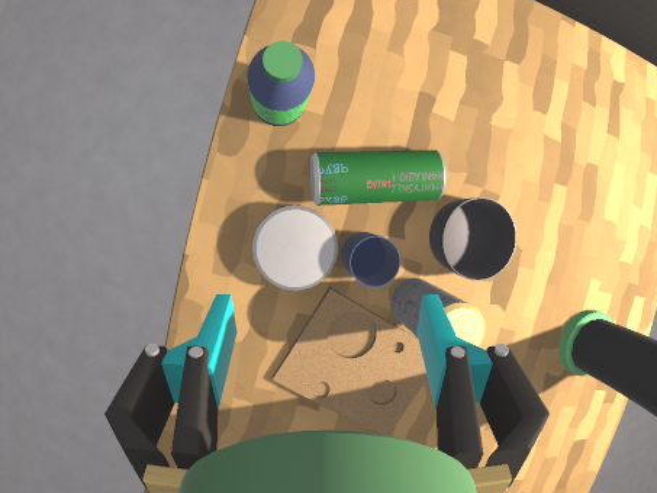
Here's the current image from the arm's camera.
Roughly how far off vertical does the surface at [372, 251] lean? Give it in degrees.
90

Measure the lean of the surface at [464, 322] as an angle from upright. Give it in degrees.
90

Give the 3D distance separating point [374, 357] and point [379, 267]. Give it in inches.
4.0

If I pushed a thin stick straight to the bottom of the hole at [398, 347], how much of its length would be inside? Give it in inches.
0.3

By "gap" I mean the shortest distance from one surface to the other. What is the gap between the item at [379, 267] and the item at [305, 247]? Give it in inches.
0.3

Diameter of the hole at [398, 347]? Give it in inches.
0.5

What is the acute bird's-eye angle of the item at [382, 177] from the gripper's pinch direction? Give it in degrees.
3

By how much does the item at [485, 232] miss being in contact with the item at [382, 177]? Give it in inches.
0.6

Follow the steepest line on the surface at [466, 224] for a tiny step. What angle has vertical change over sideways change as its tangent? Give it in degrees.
0

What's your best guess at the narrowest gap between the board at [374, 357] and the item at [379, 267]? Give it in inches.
0.9

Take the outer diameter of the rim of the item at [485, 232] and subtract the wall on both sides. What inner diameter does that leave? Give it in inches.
3.4

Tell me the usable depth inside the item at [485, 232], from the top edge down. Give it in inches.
1.8

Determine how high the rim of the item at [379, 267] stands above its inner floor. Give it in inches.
2.1

